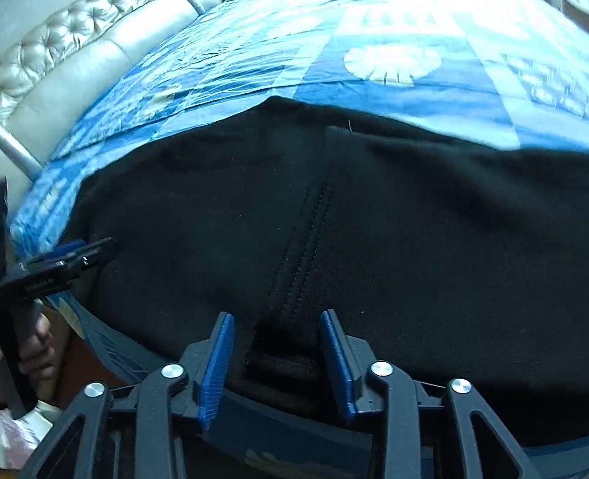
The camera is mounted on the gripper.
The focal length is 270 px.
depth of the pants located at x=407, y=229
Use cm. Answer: The camera is 12.8 cm from the pants located at x=407, y=229.
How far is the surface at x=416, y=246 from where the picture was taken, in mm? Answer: Roughly 123 mm from the viewpoint.
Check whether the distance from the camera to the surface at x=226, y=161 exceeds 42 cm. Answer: Nope
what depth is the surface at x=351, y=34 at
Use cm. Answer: It's roughly 33.8 cm from the lens.
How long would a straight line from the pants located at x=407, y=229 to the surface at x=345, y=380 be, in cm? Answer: I'd say 8.3 cm.
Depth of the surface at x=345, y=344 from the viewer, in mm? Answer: Depth: 89 mm.
